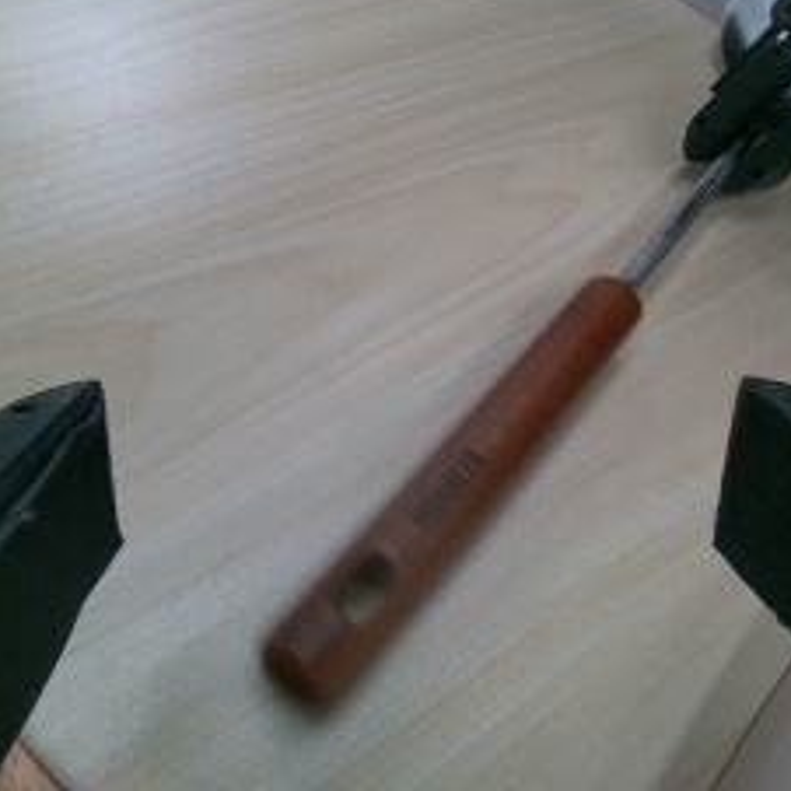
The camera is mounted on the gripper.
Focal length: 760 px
1. If the two were slid sideways, each keeping its distance from the camera, until they overlapped in the picture, which of the handle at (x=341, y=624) or the thin metal shaft would be partly hidden?
the thin metal shaft
2. Of the handle or the thin metal shaft, which would a right-moving sweep hit last?
the thin metal shaft
3. Applying a synthetic depth-of-field filter focused right near the lens, which would lose less detail, the handle or the thin metal shaft?
the handle
4. If each object's y is its pixel distance from the top edge of the image, which is nearer zero, the handle or the thin metal shaft?
the thin metal shaft
5. If this photo were rotated 90 degrees clockwise, would the thin metal shaft be below or above the handle?
below
